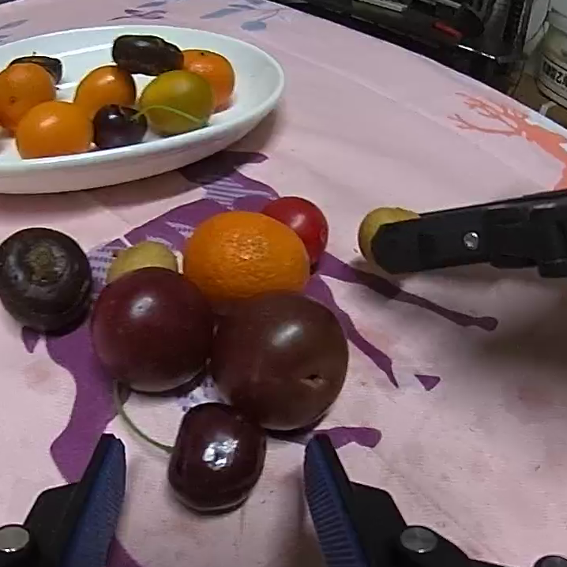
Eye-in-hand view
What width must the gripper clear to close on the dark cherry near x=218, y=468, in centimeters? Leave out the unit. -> 2.4
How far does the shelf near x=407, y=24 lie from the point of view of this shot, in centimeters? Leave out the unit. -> 86.8
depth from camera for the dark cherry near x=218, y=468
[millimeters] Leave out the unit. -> 121
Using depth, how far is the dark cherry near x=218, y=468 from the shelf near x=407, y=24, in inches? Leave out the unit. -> 44.1
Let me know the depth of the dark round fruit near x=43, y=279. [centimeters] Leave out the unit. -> 16.2
